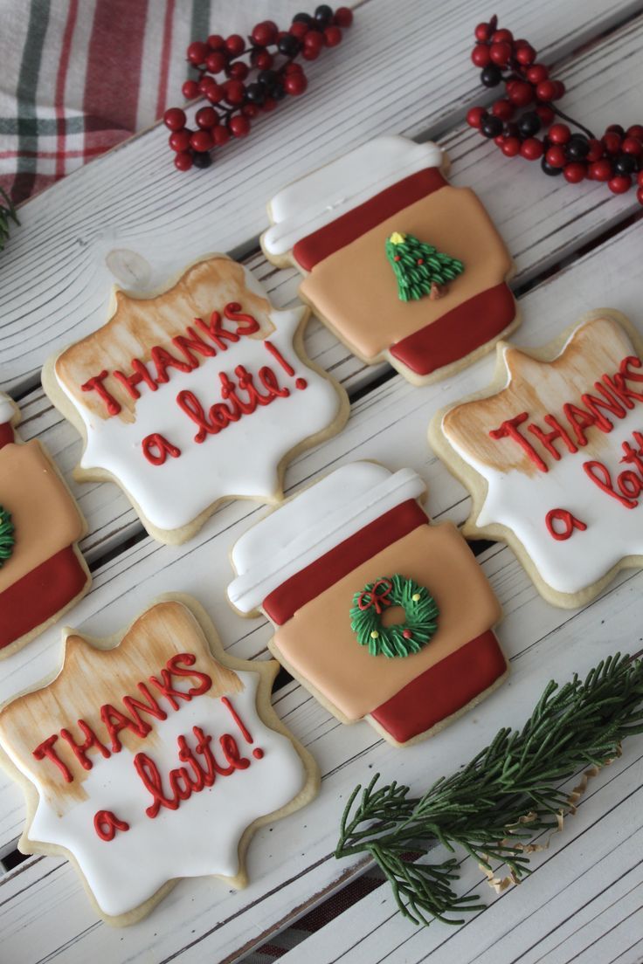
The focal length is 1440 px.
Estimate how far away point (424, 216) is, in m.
0.473
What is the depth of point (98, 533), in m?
0.461
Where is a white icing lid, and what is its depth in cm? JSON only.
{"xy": [314, 526], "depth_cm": 44.6}
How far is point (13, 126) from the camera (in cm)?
52.6
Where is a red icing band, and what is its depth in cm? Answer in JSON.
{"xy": [342, 560], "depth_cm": 44.3}
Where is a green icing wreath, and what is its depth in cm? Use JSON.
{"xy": [397, 631], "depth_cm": 43.4}
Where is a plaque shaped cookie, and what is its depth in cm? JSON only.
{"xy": [194, 396], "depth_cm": 45.8}
